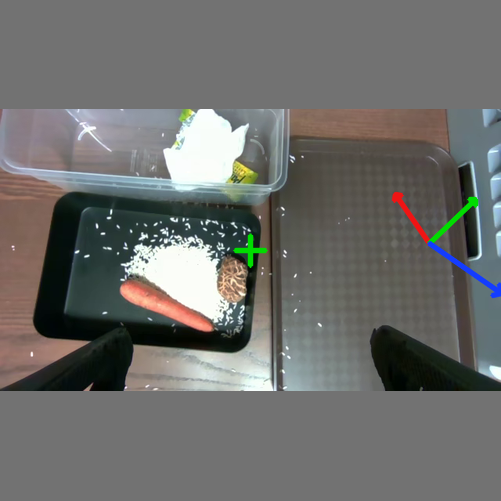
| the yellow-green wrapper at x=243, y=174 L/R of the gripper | left |
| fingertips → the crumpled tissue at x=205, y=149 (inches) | 11.8 |
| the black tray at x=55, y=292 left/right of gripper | left |
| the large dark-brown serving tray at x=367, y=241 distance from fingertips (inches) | 13.6 |
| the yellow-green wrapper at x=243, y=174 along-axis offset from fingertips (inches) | 12.6 |
